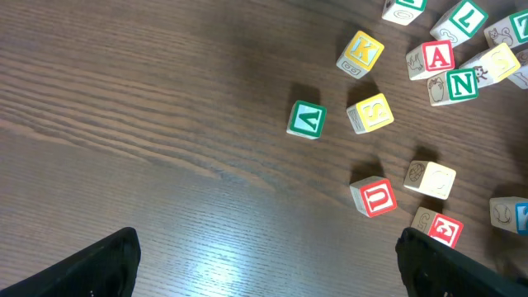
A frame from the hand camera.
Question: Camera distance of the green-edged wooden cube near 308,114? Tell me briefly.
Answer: The green-edged wooden cube near 308,114 sits about 25.7 cm away.

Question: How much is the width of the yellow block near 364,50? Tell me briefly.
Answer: Looks like 3.1 cm.

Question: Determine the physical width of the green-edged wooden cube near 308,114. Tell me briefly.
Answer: 3.2 cm, roughly.

